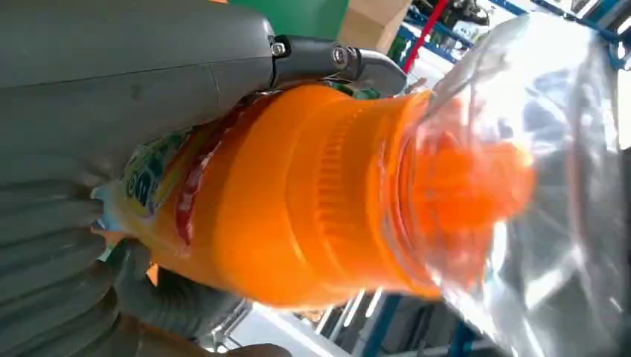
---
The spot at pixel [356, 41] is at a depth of 0.811 metres.
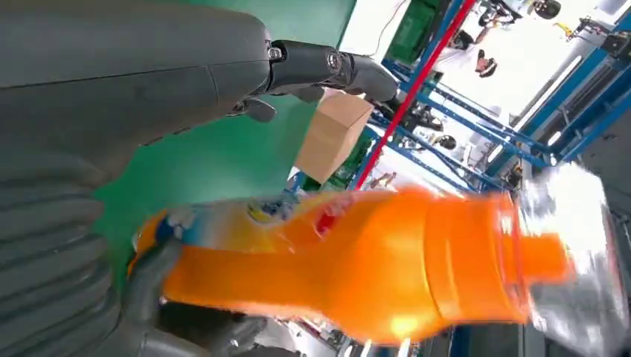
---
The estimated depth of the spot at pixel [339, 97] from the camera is 0.927 metres.
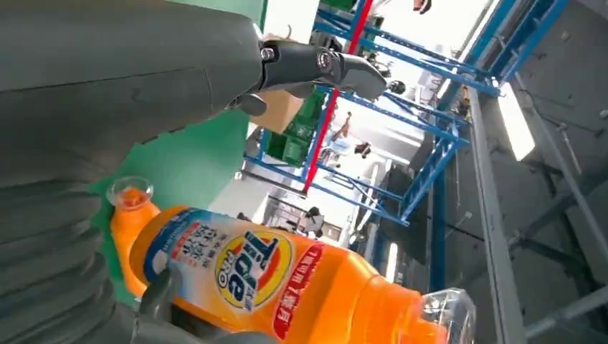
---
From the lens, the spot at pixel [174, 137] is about 0.577 metres away.
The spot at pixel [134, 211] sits 0.457 metres from the camera.
